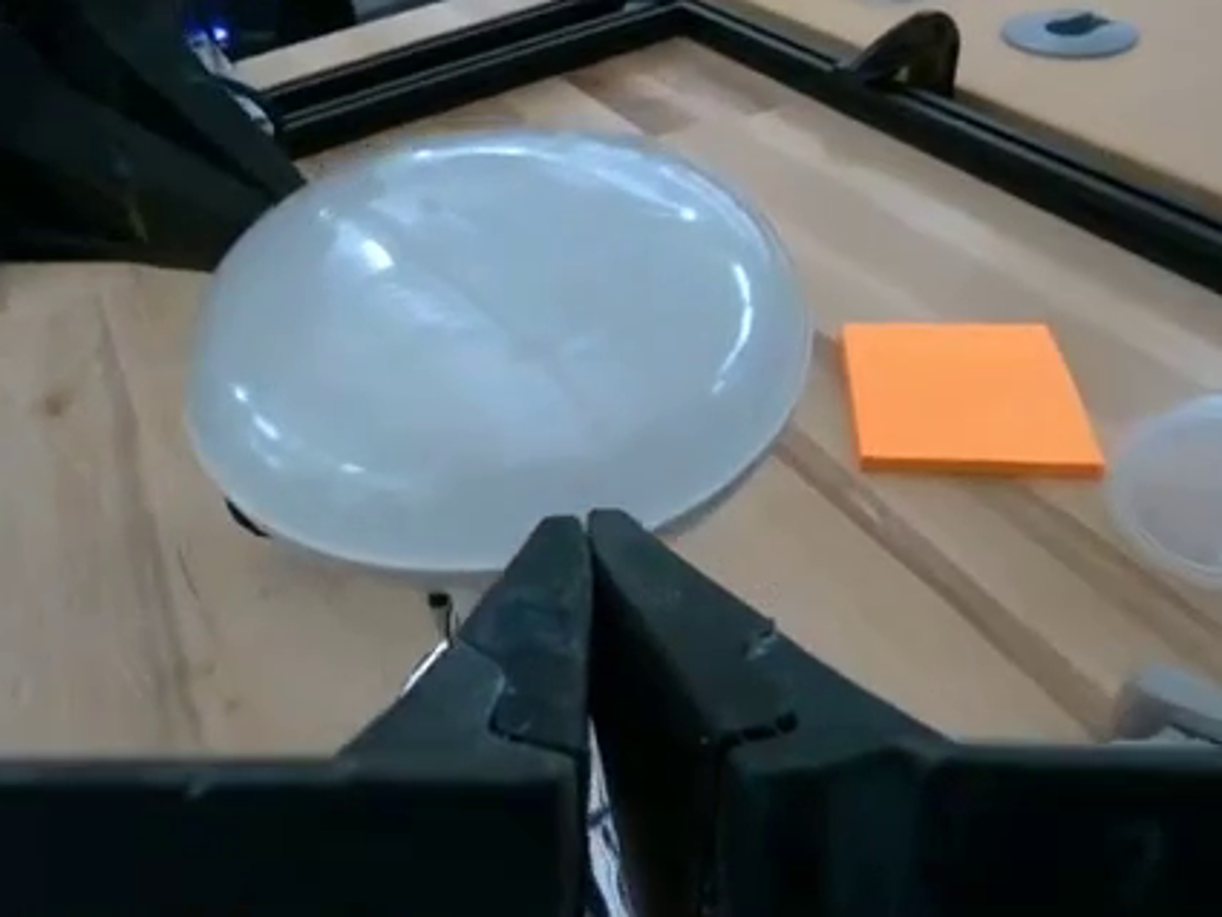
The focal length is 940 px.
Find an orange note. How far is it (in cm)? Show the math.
Pixel: (969, 408)
Opposite edges: (851, 400), (1079, 400)
Apparent span = 1079 - 851 = 228 px
True span ≈ 7.7 cm
Depth = focal length × true span / apparent span = 940 × 7.7 / 228 = 31.7 cm
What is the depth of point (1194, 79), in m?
0.512
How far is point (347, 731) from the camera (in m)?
0.274
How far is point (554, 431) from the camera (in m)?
0.133
